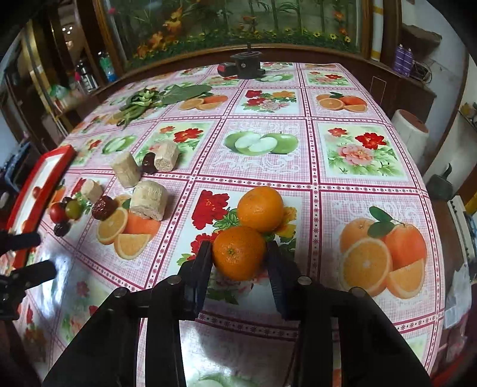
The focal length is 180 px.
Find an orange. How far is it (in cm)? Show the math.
Position in the image: (239, 247)
Edge pixels: (230, 278), (245, 226)
Span in the image = √((245 - 230)² + (278 - 226)²) = 54 px
Real span ≈ 3.4 cm
Depth = focal length · real span / span in the image = 180 · 3.4 / 54 = 11.3 cm
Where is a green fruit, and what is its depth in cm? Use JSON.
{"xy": [287, 144], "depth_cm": 19.6}
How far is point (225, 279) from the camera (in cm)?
12.4
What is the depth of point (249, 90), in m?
0.303
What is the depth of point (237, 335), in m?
0.098
